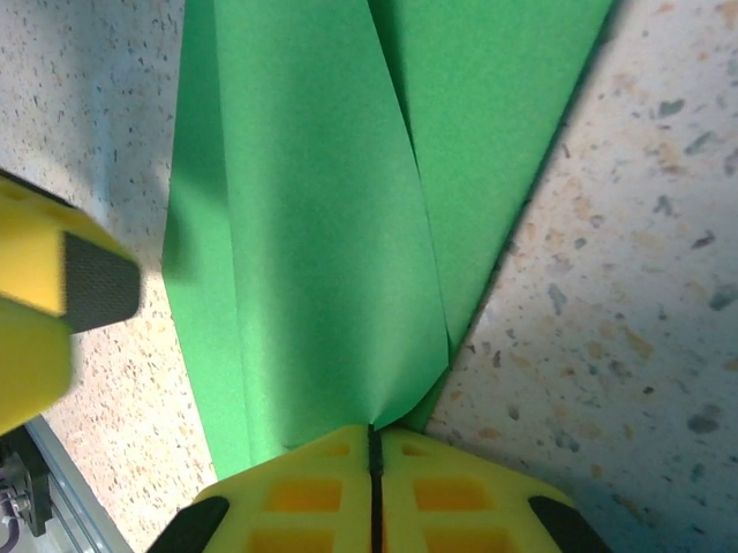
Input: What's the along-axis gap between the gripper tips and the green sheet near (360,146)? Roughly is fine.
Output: 10mm
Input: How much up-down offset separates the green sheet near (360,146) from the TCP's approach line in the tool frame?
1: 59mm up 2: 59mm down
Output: 1
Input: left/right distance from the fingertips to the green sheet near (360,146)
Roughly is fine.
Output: 3mm left
